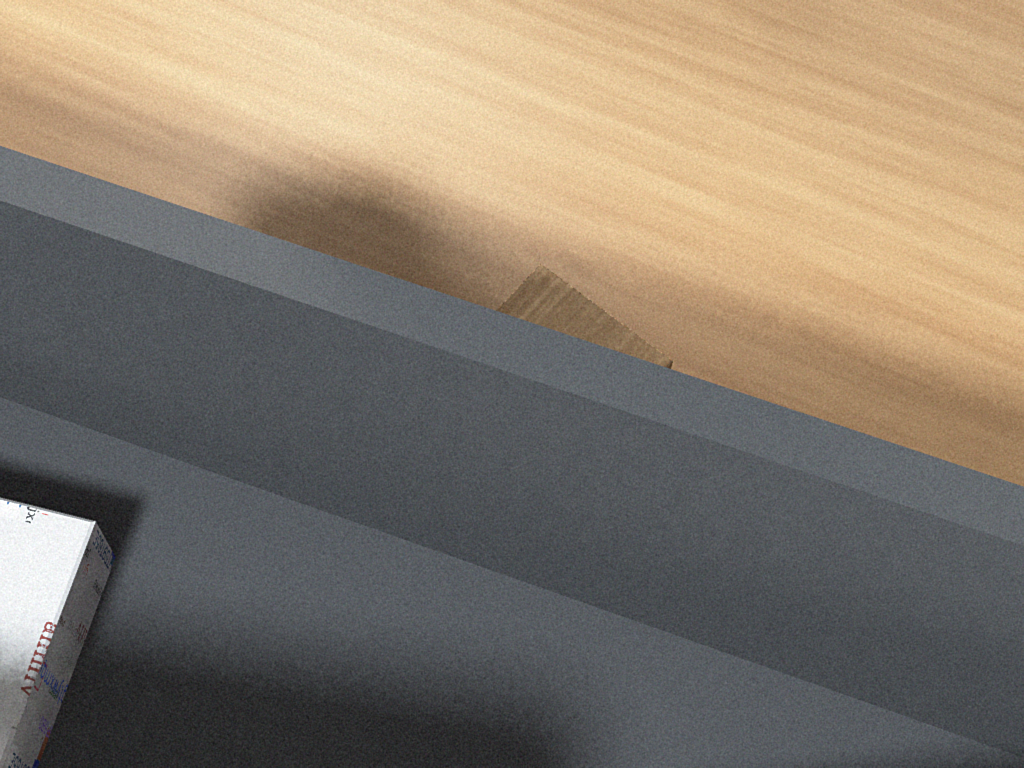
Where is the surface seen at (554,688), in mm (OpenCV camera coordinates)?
(10, 75, 412)

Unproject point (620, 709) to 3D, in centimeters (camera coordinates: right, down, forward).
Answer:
(2.6, 7.9, 41.1)

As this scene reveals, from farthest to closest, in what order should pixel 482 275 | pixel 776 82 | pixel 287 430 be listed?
pixel 776 82, pixel 482 275, pixel 287 430

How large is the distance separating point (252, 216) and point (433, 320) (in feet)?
0.530

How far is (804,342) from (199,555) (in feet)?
0.560

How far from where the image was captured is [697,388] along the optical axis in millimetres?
318

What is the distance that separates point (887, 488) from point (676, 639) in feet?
0.393

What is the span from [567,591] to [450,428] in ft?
0.271

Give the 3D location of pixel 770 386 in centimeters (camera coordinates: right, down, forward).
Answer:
(6.9, 0.1, 45.2)

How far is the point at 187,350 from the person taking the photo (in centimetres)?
36.6

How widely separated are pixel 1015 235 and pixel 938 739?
0.149 meters

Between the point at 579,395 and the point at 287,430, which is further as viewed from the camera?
the point at 287,430

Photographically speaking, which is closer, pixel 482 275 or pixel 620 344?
pixel 620 344

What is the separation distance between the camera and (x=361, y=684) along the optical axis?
411 mm

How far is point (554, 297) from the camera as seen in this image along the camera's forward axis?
0.415 metres

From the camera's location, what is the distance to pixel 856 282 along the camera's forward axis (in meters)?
0.467

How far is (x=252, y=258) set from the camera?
32.7 centimetres

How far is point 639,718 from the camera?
0.410 m

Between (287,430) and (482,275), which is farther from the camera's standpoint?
(482,275)

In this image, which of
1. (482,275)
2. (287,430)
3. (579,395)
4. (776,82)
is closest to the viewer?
(579,395)

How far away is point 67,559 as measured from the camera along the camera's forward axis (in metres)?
0.394

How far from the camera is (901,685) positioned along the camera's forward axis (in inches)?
15.51

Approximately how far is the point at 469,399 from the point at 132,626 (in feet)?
0.425
